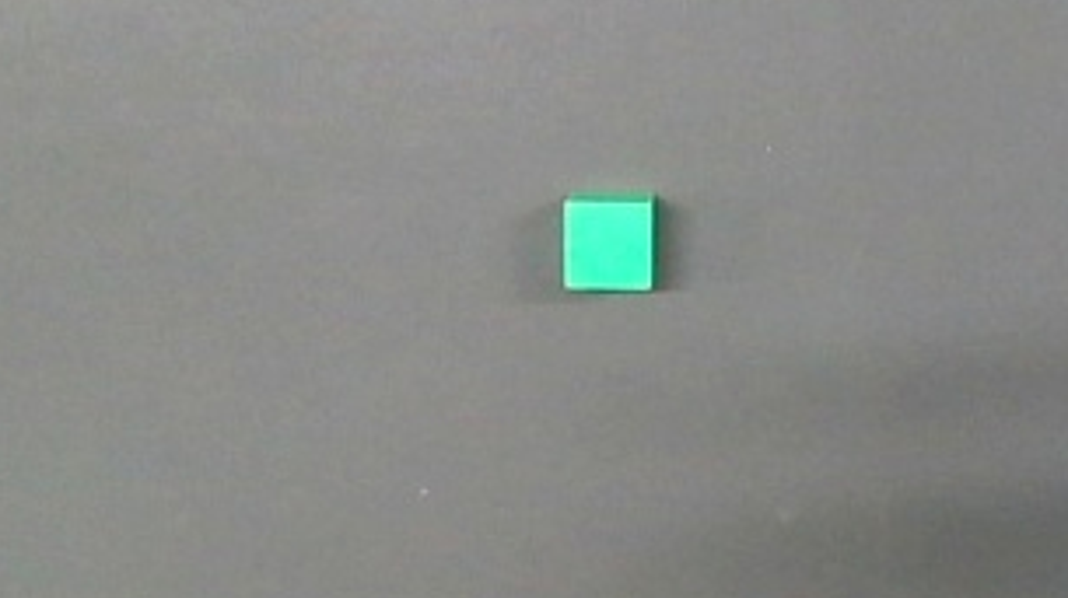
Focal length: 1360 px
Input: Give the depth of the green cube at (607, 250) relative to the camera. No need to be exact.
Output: Around 0.55 m.
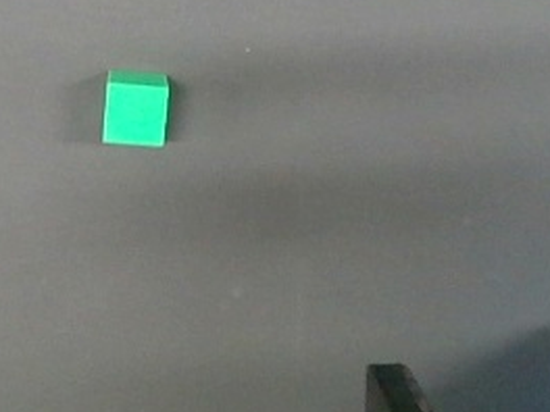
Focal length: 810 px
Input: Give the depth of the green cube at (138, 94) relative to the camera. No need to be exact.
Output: Around 0.47 m.
